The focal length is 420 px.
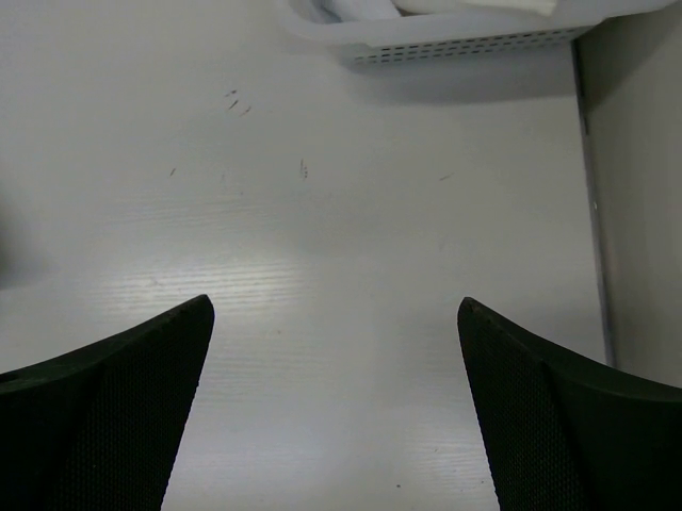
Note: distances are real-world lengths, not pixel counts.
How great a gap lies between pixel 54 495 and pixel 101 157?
37.1 cm

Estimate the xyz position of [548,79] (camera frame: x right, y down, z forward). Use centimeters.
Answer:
(16.7, -14.6, 34.9)

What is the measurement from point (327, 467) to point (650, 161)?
341 mm

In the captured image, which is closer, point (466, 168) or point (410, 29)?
point (410, 29)

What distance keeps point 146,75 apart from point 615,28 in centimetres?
40.4

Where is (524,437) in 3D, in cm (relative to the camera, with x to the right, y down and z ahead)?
(3.8, 4.1, 9.1)

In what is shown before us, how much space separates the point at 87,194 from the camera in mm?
373

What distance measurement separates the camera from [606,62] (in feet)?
1.136

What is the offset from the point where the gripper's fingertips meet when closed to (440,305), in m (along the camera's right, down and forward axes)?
(0.079, 0.023, 0.189)

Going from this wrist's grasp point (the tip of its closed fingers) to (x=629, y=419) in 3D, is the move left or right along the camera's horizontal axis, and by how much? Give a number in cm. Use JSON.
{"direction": "right", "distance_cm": 4.4}

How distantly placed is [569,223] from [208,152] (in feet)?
1.021

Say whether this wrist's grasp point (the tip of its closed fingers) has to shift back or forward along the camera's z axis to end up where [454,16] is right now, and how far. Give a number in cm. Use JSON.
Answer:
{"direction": "forward", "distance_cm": 10.3}

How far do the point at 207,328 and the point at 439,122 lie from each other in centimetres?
27.9

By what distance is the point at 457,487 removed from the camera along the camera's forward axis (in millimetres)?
324

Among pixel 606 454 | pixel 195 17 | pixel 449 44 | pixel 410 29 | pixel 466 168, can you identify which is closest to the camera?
pixel 606 454

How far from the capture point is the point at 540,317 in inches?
13.05

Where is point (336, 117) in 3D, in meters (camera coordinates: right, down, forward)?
(-0.012, -0.117, 0.361)

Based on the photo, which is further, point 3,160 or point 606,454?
point 3,160

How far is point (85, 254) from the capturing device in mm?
367

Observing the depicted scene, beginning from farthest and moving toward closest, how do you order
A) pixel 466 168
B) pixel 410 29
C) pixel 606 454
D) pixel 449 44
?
pixel 466 168, pixel 449 44, pixel 410 29, pixel 606 454

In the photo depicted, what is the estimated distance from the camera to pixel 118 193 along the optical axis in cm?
37.1

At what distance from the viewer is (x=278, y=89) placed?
0.368 metres

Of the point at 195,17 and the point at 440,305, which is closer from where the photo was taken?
the point at 440,305

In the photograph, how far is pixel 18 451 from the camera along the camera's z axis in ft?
0.208

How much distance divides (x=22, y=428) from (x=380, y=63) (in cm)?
36.2

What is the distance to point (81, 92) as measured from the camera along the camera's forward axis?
384 mm

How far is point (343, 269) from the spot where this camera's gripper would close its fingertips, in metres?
0.199
